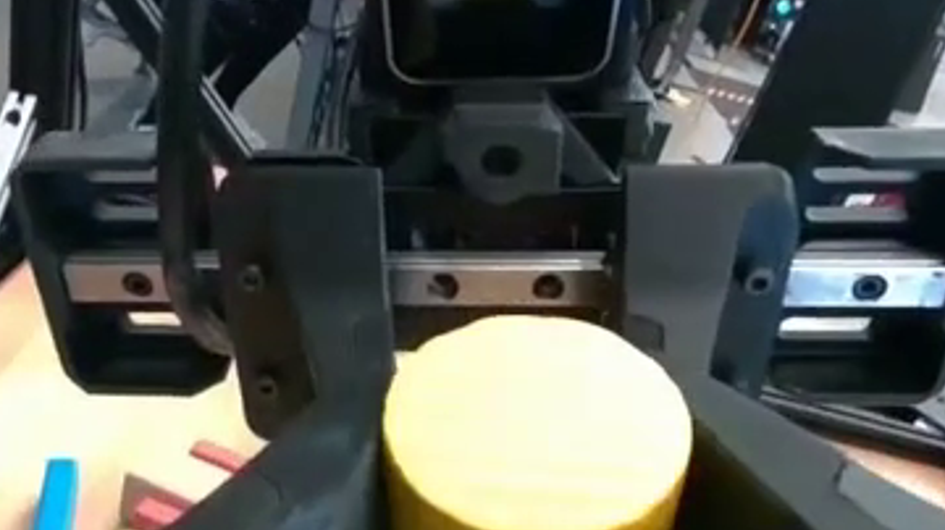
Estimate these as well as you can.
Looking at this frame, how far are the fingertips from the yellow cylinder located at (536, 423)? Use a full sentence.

Right now, the yellow cylinder located at (536, 423) is 2.7 centimeters from the gripper tips.

